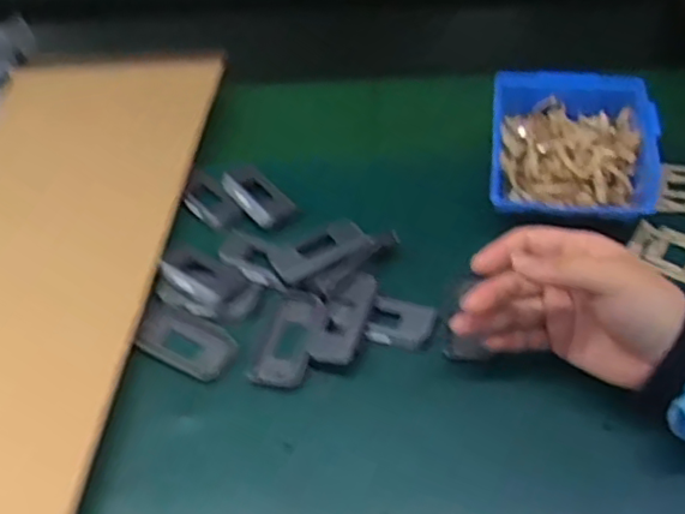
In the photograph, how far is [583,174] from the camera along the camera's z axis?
1.776 feet

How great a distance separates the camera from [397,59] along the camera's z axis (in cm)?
86.1

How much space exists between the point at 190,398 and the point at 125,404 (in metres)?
0.044

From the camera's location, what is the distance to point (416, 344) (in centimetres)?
49.6

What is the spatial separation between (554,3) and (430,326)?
467 millimetres

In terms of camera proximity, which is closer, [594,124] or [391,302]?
[391,302]

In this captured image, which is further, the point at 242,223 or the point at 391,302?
the point at 242,223

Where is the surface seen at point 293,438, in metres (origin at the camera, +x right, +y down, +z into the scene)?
(-0.032, 0.117, 0.464)

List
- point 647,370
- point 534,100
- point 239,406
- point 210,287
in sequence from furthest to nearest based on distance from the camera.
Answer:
point 534,100 > point 210,287 > point 239,406 > point 647,370

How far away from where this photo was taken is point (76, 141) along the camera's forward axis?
68.6 centimetres

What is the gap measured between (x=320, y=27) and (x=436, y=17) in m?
0.141

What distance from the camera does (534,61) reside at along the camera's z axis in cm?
82.9

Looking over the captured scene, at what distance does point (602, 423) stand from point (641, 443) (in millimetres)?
25

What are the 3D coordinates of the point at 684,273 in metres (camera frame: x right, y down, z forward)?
(0.252, 0.012, 0.516)

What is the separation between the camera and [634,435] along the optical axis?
435 mm

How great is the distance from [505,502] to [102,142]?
487 mm

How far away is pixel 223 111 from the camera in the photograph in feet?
2.452

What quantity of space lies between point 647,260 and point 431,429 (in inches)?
8.46

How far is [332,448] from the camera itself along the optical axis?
0.460 metres

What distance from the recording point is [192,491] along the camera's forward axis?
1.473 feet

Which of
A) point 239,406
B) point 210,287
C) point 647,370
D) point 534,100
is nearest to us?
point 647,370

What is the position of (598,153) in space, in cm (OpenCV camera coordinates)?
(20.0, -8.1, 55.2)

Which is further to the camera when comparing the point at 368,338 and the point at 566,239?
the point at 368,338
